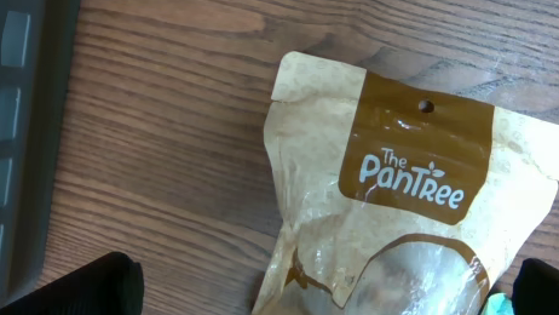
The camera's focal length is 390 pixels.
Need the left-right offset of the brown paper snack pouch wrt the fingertips.
Answer: Right: 4.4 cm
Forward gap along the gripper's pointing direction between gripper tips and the brown paper snack pouch?
Answer: 8.8 cm
